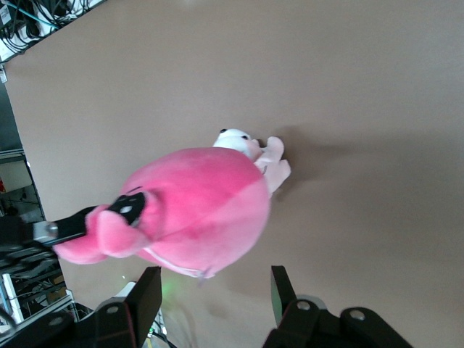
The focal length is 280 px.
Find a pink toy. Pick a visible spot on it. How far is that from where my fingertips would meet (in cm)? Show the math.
Where the fingertips would meet: at (215, 277), depth ≈ 16.4 cm
Pink toy: at (191, 212), depth ≈ 25.4 cm
Forward = object depth - fingertip depth = 25.4 - 16.4 = 9.0 cm
Right of the fingertips ≈ -2.8 cm
Down from the fingertips ≈ -2.6 cm
Straight-line distance = √(forward² + right² + down²) = √(9.0² + (-2.8)² + (-2.6)²) = 9.8 cm
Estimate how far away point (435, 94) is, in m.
0.446
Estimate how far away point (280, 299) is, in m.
0.121
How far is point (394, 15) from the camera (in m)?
0.449
